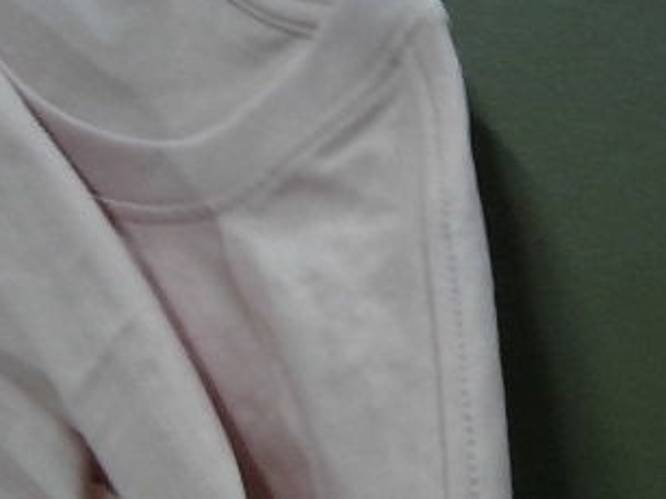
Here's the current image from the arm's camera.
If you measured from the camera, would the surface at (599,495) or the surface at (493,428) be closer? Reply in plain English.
In the comparison between the surface at (599,495) and the surface at (493,428), the closer to the camera is the surface at (493,428).
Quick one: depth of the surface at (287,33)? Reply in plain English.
The distance between the camera and the surface at (287,33) comes out to 9.8 inches.
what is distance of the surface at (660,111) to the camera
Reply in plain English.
The surface at (660,111) lies at roughly 9.2 inches from the camera.
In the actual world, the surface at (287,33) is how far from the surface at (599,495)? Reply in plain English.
The actual distance between the surface at (287,33) and the surface at (599,495) is close to 5.3 inches.
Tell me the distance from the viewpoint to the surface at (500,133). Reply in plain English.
The camera is separated from the surface at (500,133) by 9.5 inches.
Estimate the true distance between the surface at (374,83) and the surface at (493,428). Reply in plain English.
The straight-line distance between the surface at (374,83) and the surface at (493,428) is 3.4 inches.
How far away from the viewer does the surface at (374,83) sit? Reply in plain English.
Relative to the camera, the surface at (374,83) sits at a depth of 9.2 inches.
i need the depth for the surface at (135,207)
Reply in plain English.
The camera sees the surface at (135,207) at a depth of 10.2 inches.
